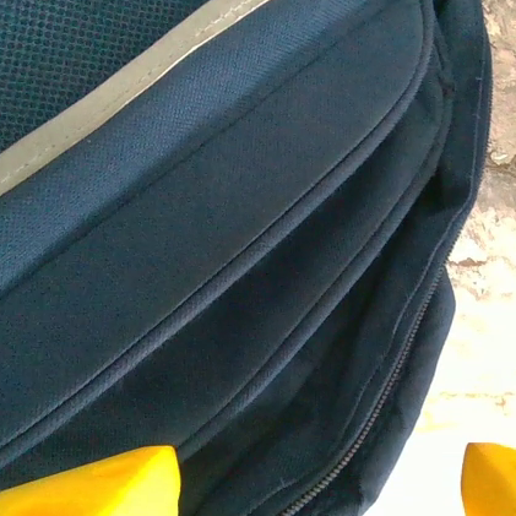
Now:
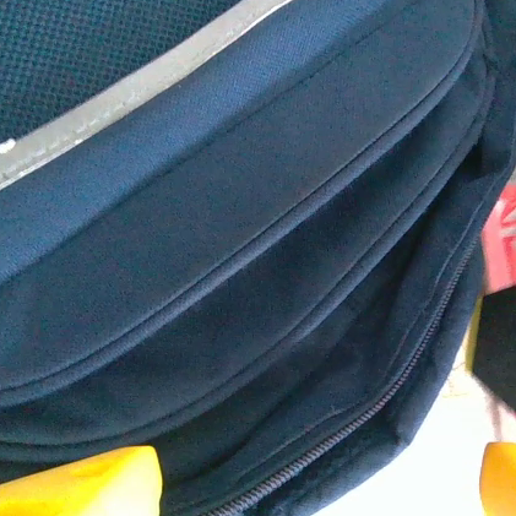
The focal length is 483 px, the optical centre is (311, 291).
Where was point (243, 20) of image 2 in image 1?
[161, 61]
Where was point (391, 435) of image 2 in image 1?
[354, 494]
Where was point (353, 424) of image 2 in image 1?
[310, 492]
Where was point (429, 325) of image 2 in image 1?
[391, 375]
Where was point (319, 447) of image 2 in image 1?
out of view
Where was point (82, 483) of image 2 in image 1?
on the gripper
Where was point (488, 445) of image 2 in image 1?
on the gripper
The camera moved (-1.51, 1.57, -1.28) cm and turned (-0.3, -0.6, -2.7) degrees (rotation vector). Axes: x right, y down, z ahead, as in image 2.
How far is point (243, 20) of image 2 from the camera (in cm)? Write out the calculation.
In image 1: (161, 61)
Lens distortion: small
Corrected for the turn = (161, 61) rotated by (0.3, 0.6, 2.7) degrees = (177, 52)
Shift in x = 177 - 243 = -66 px
Pixels from centre = 177 - 311 = -134 px
Depth = (focal length * move right - pixels from centre * move ahead) / shift = (483 * (-1.51) - (-134) * (-1.28)) / (-66) = (-729.33 - 171.52) / (-66) = -900.85 / (-66) = 13.6 cm
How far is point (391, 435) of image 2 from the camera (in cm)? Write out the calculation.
In image 1: (354, 494)
Lens distortion: small
Corrected for the turn = (354, 494) rotated by (0.3, 0.6, 2.7) degrees = (349, 493)
Shift in y = 493 - 435 = 58 px
Pixels from centre = 493 - 291 = 202 px
Depth = (focal length * move down - pixels from centre * move ahead) / shift = (483 * 1.57 - 202 * (-1.28)) / 58 = (758.31 - (-258.56)) / 58 = 1016.87 / 58 = 17.5 cm
